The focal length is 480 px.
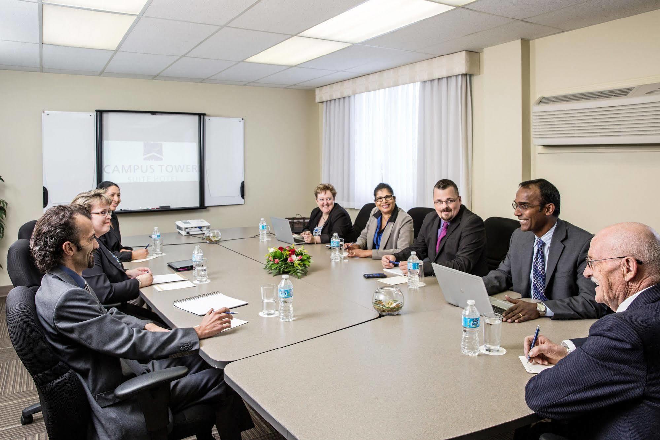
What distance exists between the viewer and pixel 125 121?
20.4ft

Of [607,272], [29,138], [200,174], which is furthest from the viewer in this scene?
[200,174]

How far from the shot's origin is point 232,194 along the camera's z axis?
23.2 feet

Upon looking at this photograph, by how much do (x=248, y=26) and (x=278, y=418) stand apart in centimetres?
336

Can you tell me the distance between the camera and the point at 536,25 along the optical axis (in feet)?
13.0

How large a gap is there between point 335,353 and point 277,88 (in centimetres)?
599

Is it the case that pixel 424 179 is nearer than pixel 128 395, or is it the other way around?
pixel 128 395

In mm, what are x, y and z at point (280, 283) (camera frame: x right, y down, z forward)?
(-243, 313, 2355)

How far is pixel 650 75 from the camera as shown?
3.67 metres

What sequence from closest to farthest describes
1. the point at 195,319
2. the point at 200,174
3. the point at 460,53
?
the point at 195,319 < the point at 460,53 < the point at 200,174

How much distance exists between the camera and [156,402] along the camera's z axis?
69.5 inches

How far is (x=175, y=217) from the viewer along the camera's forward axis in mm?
6715

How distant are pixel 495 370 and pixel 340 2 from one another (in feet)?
8.84

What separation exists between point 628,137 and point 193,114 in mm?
5219

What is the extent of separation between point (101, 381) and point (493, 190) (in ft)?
13.2

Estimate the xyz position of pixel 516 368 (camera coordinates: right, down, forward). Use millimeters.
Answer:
(673, 536, 1724)

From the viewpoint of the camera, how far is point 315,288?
2947 millimetres

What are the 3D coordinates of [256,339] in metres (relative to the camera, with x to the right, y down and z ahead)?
(-0.32, 0.52, 2.07)

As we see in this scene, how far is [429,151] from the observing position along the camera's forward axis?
5496mm

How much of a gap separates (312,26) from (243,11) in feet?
2.24

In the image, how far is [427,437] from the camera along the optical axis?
1.30 m

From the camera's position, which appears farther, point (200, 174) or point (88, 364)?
point (200, 174)

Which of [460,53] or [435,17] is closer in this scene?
[435,17]
